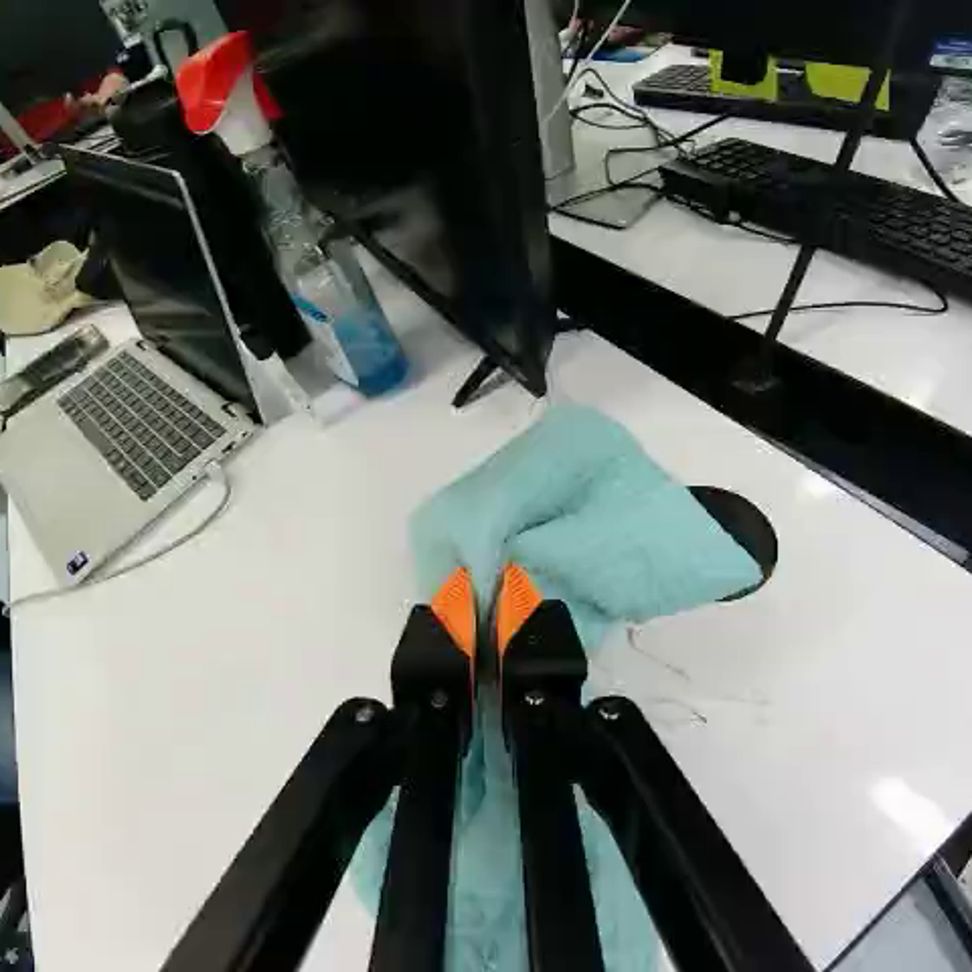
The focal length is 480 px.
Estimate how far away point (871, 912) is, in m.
0.218
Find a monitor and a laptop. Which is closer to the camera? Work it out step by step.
Monitor: at (142, 211), depth ≈ 43.1 cm
Laptop: at (106, 450), depth ≈ 51.6 cm
Compare the depths: 43.1 < 51.6
Answer: monitor
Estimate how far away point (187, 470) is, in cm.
47.2
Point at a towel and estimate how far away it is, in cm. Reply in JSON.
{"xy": [574, 505], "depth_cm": 21.5}
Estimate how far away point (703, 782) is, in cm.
26.0
